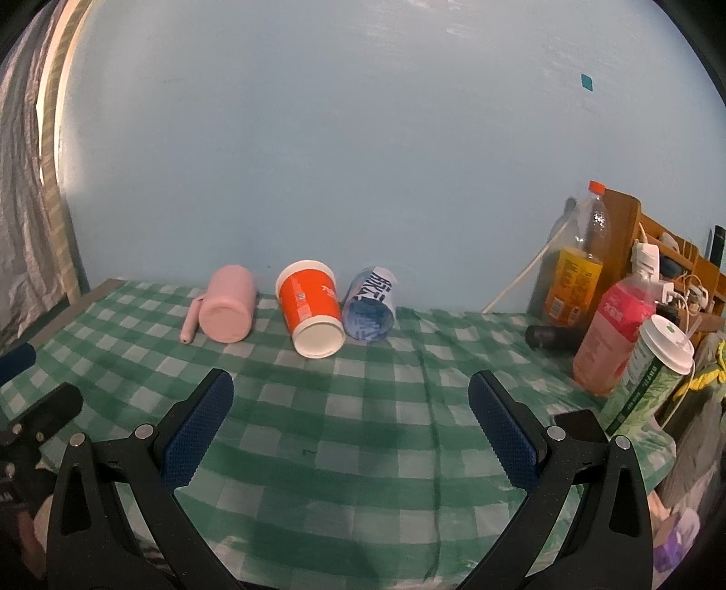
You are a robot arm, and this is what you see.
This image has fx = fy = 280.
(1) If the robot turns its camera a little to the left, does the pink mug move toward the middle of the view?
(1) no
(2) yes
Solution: (2)
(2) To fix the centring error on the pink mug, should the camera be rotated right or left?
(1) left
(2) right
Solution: (1)
